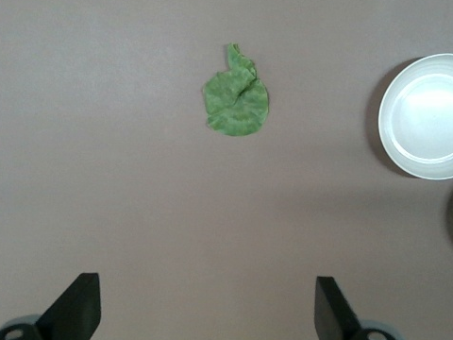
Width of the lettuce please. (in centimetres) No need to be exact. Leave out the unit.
11
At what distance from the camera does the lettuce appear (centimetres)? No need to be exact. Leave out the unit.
59
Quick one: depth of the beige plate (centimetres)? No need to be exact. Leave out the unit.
58
